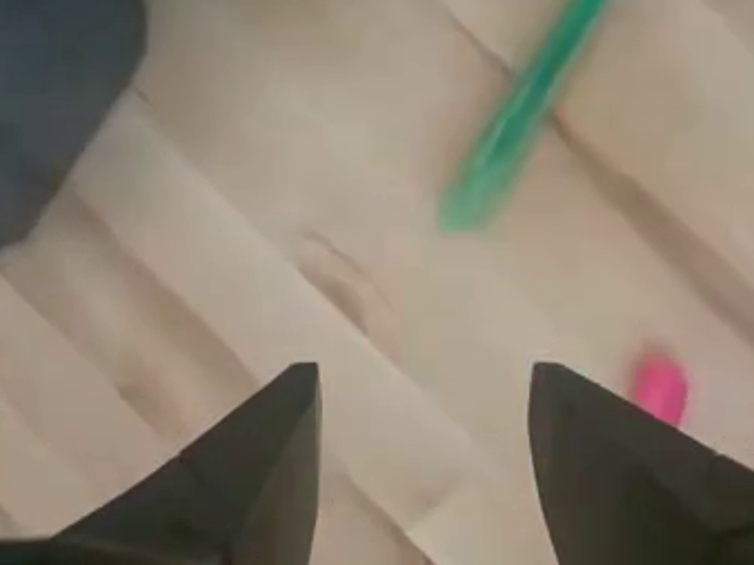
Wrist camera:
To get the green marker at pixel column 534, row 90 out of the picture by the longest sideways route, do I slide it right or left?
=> Left
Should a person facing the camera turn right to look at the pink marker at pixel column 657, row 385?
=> No
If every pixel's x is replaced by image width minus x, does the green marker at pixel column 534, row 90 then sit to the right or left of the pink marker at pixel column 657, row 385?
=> Right
